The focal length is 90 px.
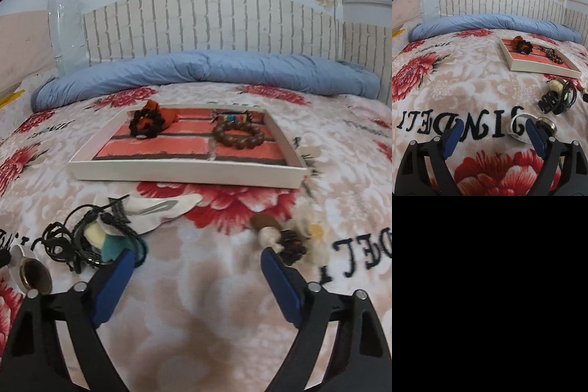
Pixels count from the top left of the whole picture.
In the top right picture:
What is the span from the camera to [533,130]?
8.3 centimetres

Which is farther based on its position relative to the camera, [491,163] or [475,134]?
[475,134]

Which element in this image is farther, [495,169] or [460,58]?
[460,58]

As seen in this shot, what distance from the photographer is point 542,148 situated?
6.1 centimetres

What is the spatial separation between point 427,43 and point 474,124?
2.239 ft

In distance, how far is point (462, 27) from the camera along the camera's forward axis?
0.573m

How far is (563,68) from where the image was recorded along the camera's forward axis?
216mm

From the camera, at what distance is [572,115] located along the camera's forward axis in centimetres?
15.4

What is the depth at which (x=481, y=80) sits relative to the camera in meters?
0.209

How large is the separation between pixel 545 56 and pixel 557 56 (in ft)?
0.266

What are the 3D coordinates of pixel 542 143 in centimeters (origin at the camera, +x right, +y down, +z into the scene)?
(4.4, 3.9, 6.3)

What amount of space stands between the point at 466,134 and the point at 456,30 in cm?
79.2

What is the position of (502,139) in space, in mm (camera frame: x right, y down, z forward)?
(19, 62, 130)

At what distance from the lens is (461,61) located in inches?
10.36

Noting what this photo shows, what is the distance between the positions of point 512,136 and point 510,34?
2.108ft

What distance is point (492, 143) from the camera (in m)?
0.125

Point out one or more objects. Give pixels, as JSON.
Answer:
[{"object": "white bracelet", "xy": [519, 128]}]

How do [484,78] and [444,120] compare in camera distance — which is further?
[484,78]
